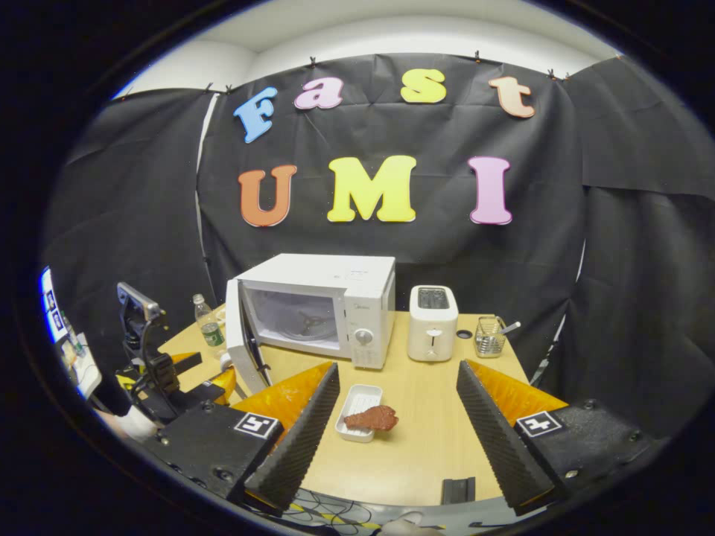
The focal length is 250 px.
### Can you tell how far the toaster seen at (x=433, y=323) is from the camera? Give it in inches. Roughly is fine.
about 21 inches

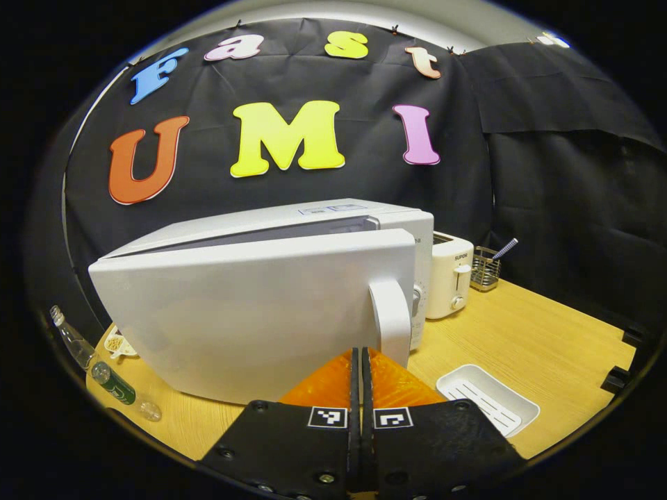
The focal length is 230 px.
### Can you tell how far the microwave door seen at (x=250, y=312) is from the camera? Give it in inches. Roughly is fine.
about 5 inches

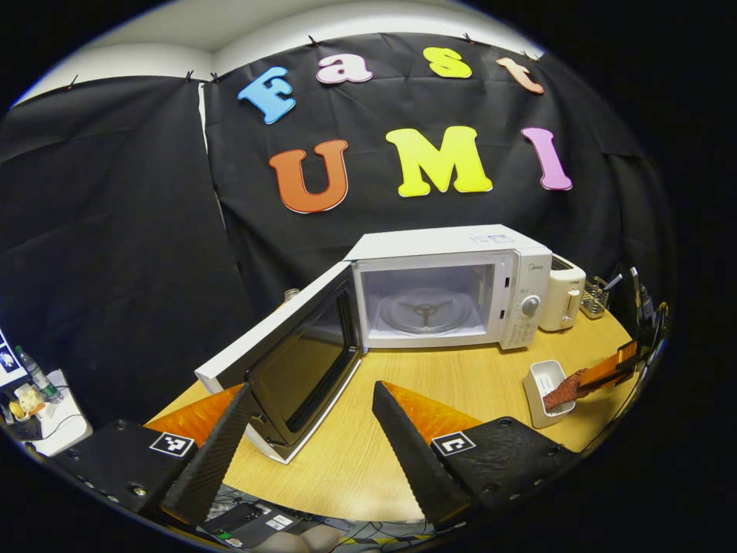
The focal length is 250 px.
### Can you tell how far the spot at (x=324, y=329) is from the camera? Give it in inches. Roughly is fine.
about 15 inches

